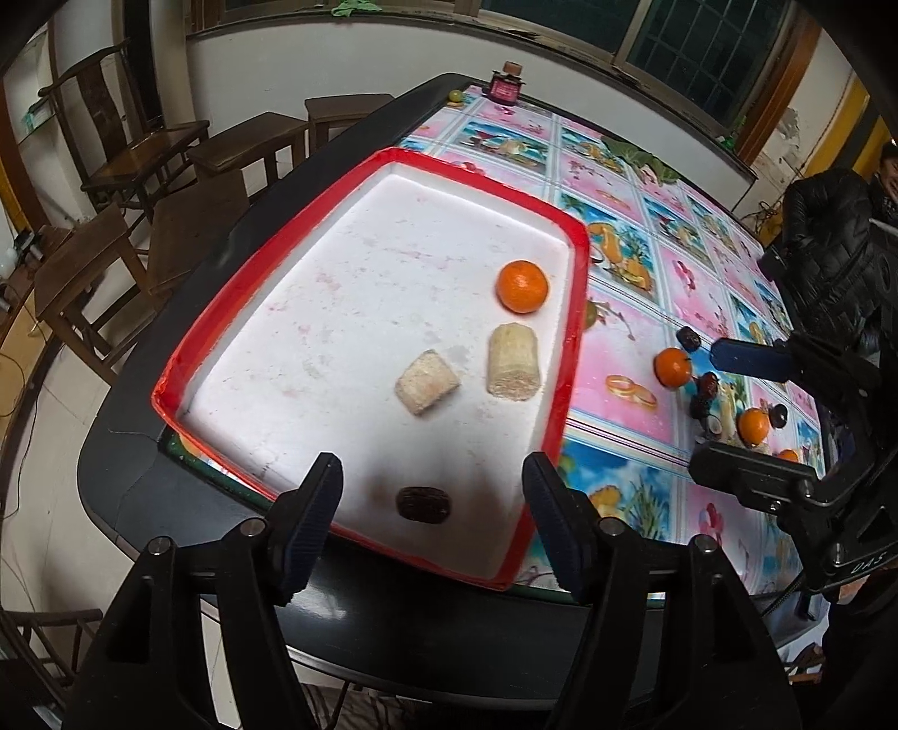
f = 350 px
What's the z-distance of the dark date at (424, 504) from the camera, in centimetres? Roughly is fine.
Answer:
16 centimetres
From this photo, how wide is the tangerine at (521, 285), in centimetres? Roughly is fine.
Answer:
4 centimetres
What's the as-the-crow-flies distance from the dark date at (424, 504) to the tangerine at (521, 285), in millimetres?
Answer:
147 millimetres
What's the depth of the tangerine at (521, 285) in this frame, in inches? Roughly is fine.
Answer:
9 inches
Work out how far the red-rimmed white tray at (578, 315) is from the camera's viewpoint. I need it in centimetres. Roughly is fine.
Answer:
22 centimetres
